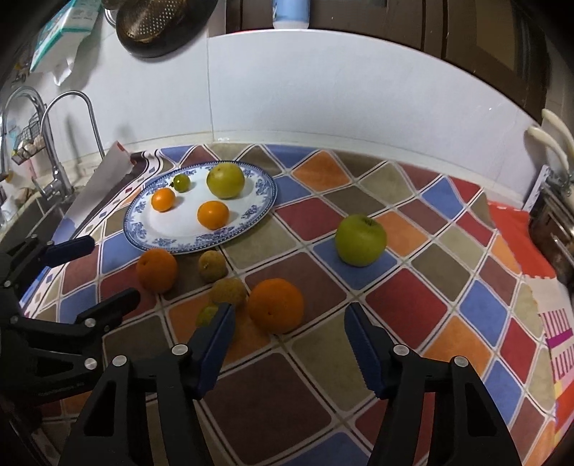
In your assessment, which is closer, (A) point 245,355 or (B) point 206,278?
(A) point 245,355

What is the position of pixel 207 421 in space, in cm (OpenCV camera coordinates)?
(-5.5, 11.8, 10.6)

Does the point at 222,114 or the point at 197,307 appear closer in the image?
the point at 197,307

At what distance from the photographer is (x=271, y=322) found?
14.2 cm

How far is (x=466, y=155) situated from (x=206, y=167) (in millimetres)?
477

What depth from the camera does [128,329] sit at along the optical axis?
14.7 centimetres

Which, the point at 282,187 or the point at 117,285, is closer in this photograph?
the point at 117,285

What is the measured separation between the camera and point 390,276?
0.20 m

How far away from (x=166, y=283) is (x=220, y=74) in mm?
331

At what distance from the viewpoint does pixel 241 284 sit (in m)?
0.17

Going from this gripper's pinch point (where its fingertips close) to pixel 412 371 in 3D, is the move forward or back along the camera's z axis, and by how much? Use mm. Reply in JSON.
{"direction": "back", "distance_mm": 70}

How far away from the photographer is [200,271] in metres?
0.18

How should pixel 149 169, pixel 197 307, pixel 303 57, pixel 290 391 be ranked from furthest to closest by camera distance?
1. pixel 149 169
2. pixel 303 57
3. pixel 197 307
4. pixel 290 391

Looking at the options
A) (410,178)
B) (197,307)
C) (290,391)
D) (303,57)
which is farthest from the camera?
(410,178)

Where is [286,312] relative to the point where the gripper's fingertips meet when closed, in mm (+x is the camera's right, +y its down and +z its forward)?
(-4, 7, 12)

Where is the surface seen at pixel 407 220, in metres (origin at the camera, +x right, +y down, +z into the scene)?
(0.159, -0.034, 0.269)

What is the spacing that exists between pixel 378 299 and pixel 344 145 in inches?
10.19

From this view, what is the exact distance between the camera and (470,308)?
16.9cm

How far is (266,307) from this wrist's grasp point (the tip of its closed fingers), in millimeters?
22

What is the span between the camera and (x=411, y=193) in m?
0.32

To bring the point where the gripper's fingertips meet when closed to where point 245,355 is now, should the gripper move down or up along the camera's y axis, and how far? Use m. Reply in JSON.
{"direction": "down", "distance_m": 0.043}

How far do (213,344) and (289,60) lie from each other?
0.36 meters

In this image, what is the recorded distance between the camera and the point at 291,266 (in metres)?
0.21

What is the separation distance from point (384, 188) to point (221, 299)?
11.30 inches

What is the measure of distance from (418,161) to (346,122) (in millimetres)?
143

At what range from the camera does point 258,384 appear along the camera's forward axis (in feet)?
0.43

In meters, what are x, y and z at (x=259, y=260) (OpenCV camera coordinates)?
(-0.029, 0.014, 0.212)
